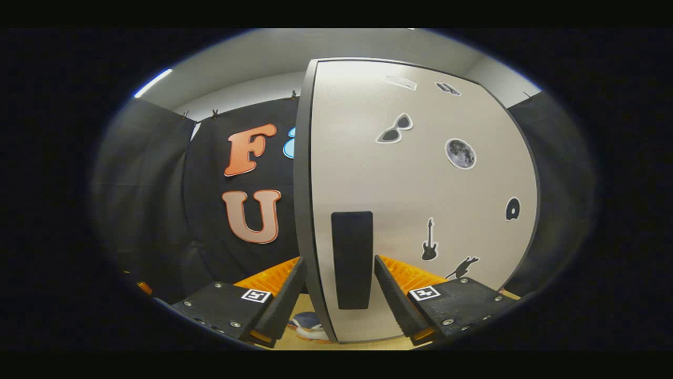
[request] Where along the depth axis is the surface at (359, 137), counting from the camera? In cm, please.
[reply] Roughly 16.8 centimetres
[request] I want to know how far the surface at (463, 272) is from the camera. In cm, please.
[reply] Roughly 15.1 centimetres
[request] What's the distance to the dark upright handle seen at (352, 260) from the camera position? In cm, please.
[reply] Roughly 15.1 centimetres
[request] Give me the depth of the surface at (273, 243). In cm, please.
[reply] Roughly 69.9 centimetres
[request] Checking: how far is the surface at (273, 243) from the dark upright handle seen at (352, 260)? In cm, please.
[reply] Roughly 65.8 centimetres
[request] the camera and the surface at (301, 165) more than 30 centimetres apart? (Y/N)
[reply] N
